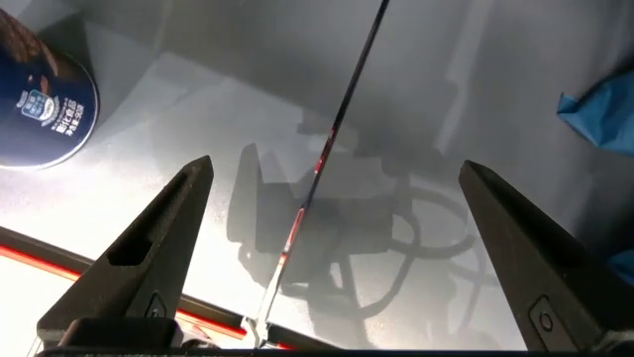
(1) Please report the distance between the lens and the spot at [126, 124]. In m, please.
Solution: Around 0.193 metres
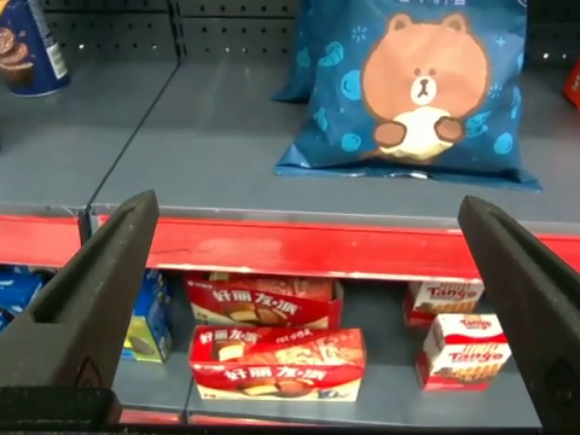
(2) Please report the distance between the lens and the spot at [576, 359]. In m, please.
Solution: Around 0.075 metres
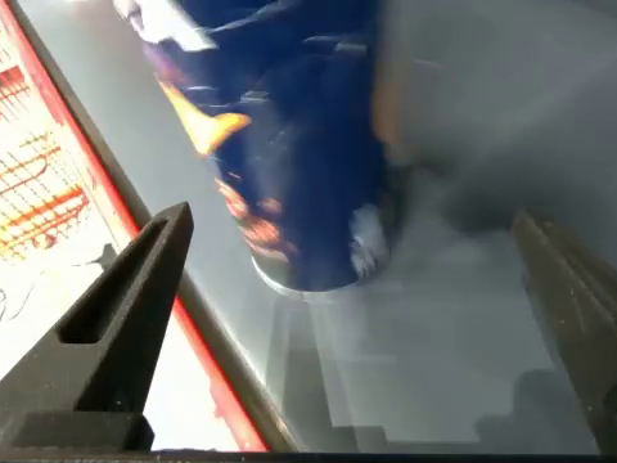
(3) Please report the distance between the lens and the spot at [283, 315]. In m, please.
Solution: Around 0.192 metres
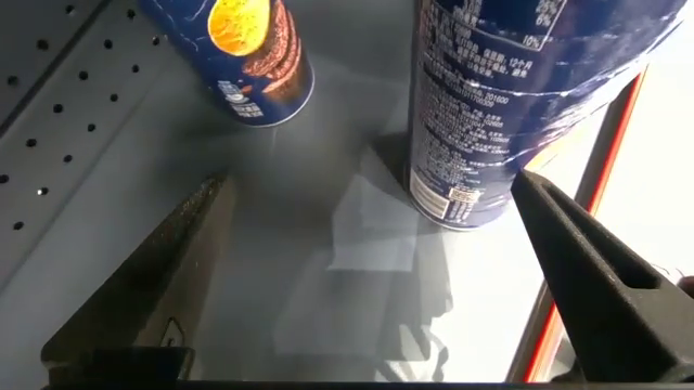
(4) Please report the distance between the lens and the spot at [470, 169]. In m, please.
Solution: Around 0.124 metres
